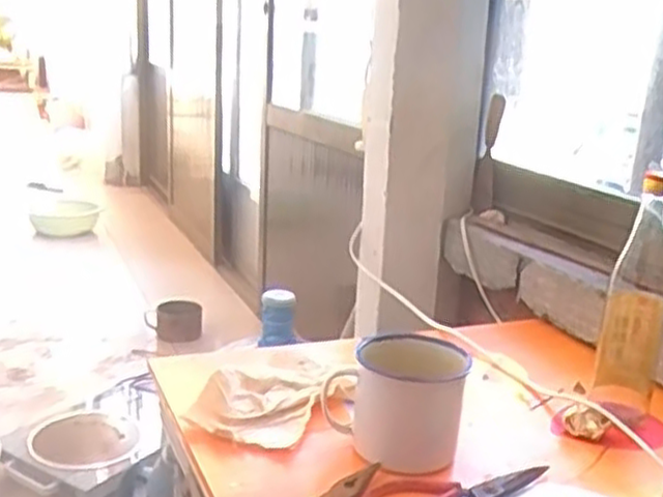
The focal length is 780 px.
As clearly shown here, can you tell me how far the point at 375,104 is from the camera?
1171 mm

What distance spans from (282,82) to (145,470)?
41.23 inches

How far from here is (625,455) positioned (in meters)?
0.743

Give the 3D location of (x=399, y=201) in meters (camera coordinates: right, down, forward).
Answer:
(0.105, -0.073, 1.195)

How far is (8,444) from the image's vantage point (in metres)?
1.586

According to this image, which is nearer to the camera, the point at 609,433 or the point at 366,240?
the point at 609,433

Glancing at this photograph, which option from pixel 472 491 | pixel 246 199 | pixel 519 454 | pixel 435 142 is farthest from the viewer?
pixel 246 199

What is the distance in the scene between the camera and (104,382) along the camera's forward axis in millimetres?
1913

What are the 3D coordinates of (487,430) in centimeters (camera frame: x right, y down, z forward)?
(15.5, 18.1, 76.9)

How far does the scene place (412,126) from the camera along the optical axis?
1142 mm

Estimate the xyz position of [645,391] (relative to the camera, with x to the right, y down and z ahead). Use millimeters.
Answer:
(323, 147, 793)

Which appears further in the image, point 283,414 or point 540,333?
point 540,333

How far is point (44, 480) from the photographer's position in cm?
152.2

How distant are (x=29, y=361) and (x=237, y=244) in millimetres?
771

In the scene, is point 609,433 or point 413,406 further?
point 609,433

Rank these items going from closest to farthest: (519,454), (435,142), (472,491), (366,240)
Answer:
(472,491) < (519,454) < (435,142) < (366,240)

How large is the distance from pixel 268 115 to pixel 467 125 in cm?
91.4

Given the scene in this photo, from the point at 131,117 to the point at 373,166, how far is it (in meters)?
1.535

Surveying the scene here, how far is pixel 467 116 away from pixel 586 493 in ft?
2.139

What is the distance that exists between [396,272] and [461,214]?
0.460 ft

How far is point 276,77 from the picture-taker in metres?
1.830

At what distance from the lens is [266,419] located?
748mm

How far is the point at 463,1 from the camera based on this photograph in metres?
1.106
